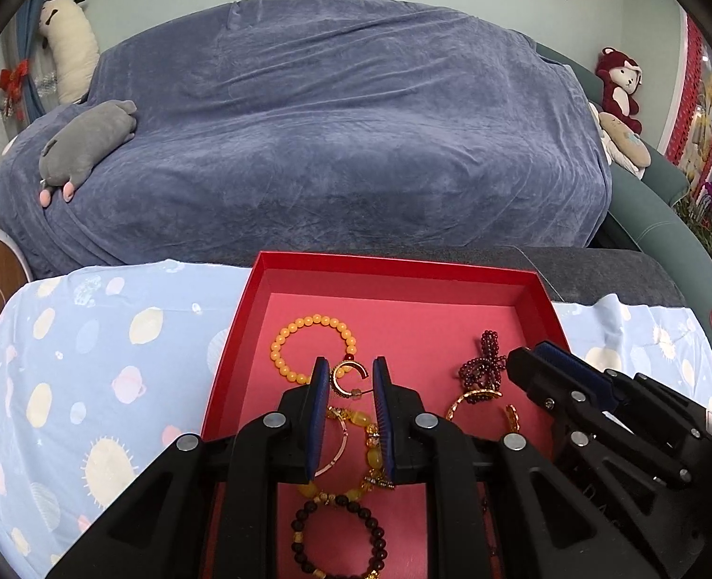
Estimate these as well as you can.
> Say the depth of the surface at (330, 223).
27.9 inches
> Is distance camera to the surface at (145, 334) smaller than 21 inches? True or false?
true
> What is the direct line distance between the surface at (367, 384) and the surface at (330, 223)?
22.1 inches
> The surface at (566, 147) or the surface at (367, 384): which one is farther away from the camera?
the surface at (566, 147)
